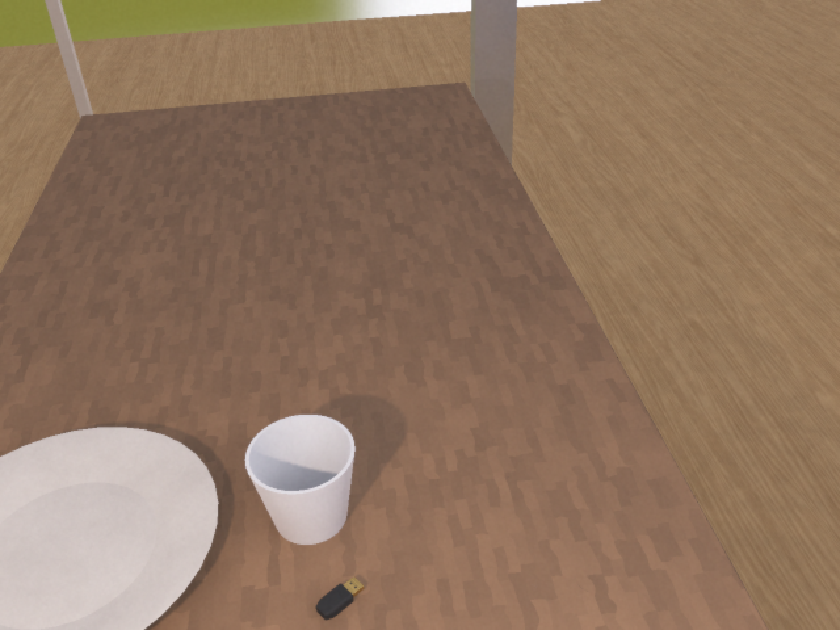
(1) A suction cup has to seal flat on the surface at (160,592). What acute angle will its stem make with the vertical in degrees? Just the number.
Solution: 19
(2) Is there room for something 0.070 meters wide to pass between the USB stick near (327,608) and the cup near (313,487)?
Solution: No.
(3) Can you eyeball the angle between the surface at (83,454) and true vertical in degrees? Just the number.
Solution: 71
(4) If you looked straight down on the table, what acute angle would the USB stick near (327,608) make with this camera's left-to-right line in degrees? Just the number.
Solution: 44
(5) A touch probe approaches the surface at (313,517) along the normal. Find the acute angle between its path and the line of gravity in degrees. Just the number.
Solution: 80
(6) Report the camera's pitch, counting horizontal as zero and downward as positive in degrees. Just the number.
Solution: 36
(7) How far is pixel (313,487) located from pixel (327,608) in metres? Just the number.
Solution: 0.127
